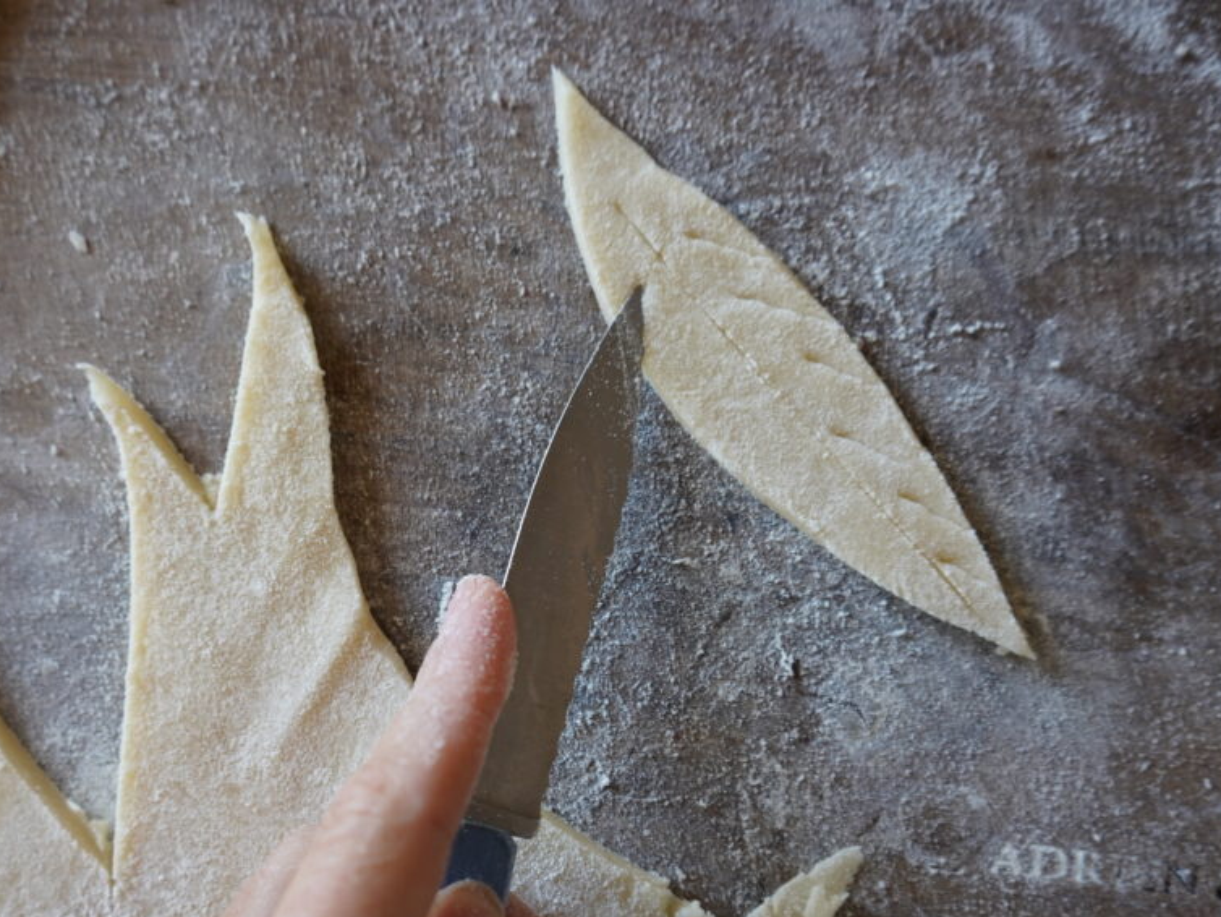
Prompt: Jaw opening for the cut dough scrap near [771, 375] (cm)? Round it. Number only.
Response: 3

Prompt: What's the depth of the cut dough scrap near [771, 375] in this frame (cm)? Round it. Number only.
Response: 22

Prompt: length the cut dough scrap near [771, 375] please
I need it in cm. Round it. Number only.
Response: 13

